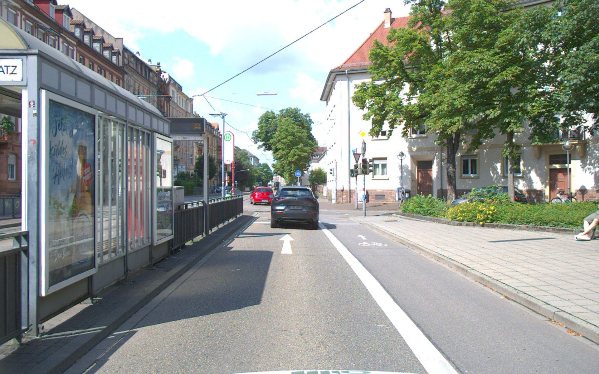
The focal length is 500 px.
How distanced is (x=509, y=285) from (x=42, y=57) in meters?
6.76

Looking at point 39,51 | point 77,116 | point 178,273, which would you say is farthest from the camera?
point 178,273

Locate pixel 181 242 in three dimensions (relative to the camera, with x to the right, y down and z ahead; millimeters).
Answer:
(-2664, 1209, 10934)

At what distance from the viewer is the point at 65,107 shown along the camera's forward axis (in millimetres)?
5161

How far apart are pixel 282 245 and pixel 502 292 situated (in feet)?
21.6

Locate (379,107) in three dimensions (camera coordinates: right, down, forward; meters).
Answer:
(4.93, -4.82, 33.16)

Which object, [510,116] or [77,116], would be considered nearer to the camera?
[77,116]

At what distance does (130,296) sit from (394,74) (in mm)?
28327

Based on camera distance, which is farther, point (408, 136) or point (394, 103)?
point (408, 136)

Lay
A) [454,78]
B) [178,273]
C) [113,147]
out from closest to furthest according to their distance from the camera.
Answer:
[113,147], [178,273], [454,78]

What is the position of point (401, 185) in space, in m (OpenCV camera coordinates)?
(7.57, 0.15, 39.27)

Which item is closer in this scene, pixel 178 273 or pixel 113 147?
pixel 113 147

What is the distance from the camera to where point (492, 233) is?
567 inches

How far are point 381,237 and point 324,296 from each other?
8.73 m

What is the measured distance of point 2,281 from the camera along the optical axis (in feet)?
13.6

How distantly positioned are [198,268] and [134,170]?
2533mm

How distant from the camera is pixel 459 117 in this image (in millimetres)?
20613

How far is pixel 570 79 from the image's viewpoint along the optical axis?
12.0 metres

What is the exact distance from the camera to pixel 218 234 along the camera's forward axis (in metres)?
14.8

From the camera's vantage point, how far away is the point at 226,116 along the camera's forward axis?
62.4 ft

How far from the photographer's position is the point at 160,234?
8904mm

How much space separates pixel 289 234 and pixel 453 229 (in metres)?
5.25

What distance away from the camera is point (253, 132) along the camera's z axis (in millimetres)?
79084
